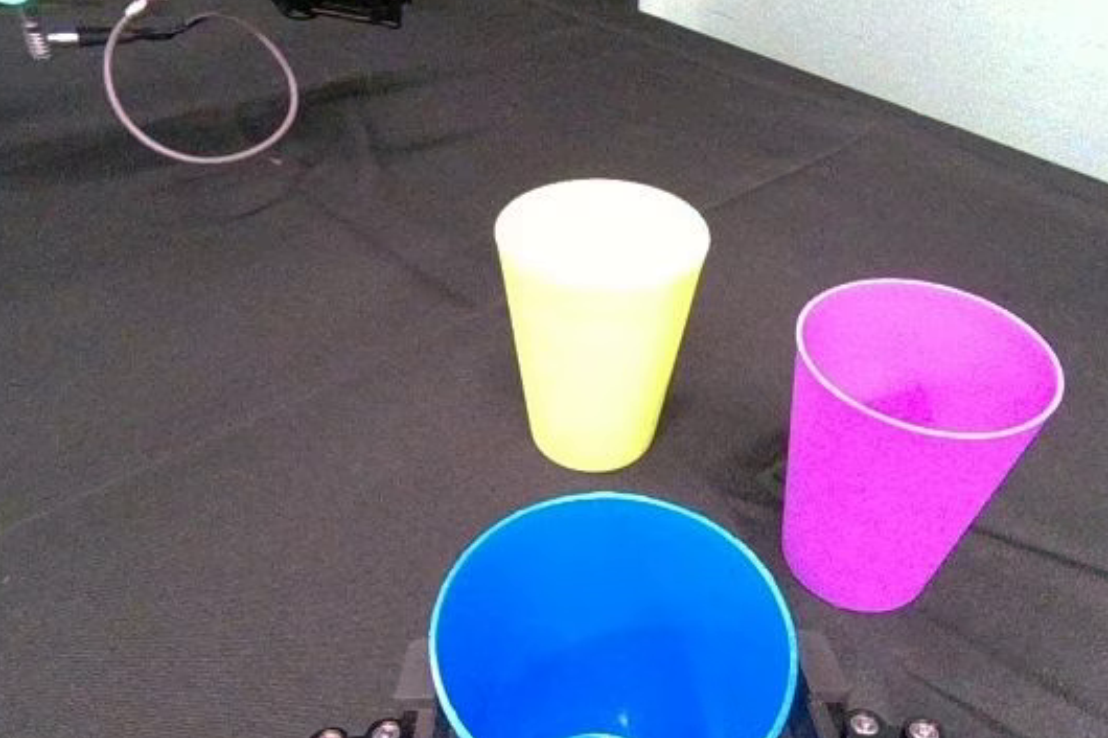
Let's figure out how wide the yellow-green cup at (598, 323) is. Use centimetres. About 5.6 cm.
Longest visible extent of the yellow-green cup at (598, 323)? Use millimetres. About 95 mm.
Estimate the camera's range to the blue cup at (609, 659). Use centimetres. About 18.8 cm.
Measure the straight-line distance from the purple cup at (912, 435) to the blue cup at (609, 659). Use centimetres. About 8.5 cm.
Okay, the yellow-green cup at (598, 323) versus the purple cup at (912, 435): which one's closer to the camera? The purple cup.
